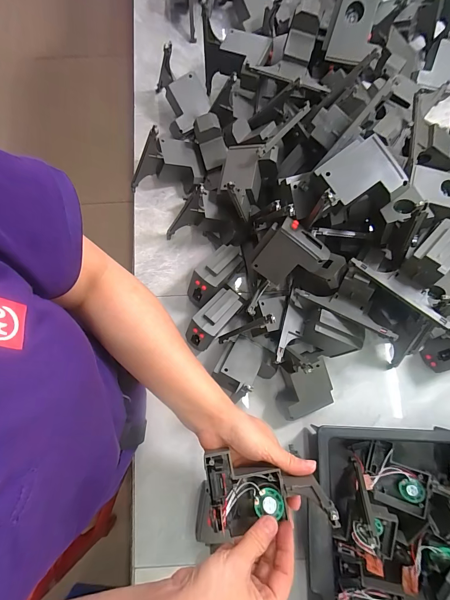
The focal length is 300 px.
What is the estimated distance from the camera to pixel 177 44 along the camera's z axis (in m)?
0.63

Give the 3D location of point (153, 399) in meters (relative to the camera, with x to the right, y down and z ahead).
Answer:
(-0.111, 0.155, 0.452)

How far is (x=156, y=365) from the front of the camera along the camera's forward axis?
0.30 meters

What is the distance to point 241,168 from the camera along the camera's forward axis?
455 millimetres

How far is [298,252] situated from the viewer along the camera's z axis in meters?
0.40

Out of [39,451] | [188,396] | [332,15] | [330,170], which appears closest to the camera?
[39,451]

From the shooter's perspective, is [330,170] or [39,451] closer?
[39,451]

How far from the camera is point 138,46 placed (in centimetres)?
66.5

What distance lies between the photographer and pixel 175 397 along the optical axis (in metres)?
0.31

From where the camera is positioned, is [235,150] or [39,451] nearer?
[39,451]

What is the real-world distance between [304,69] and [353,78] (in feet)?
0.26

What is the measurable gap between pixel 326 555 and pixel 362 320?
0.993 ft

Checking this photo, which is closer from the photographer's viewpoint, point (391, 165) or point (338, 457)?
point (391, 165)

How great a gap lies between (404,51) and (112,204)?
120.6 cm

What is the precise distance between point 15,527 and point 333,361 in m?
0.44

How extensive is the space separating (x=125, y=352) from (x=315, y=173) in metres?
0.30

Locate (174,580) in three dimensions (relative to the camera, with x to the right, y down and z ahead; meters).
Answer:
(-0.042, 0.236, 0.238)

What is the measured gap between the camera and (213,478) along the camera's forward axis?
0.940ft

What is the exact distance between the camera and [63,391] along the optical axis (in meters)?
0.20

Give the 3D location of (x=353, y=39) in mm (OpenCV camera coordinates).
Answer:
(189, -383, 482)

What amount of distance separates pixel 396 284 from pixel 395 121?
12.04 inches

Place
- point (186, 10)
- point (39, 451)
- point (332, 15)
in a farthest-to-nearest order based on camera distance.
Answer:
point (186, 10)
point (332, 15)
point (39, 451)

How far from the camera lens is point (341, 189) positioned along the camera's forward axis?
36.3cm
